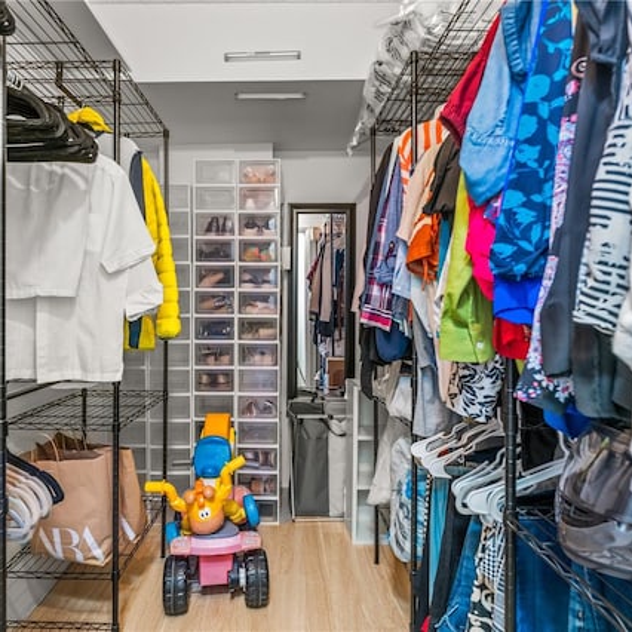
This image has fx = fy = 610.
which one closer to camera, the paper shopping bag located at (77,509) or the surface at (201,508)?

That would be the paper shopping bag located at (77,509).

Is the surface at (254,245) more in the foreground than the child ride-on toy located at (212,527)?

no

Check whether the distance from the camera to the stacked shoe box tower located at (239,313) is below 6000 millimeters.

yes

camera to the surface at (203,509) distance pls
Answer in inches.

That's 97.1 inches.

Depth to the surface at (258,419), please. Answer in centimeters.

Roughly 323.9 centimeters.

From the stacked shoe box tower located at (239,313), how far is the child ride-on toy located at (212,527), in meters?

They're about 1.155 meters apart.

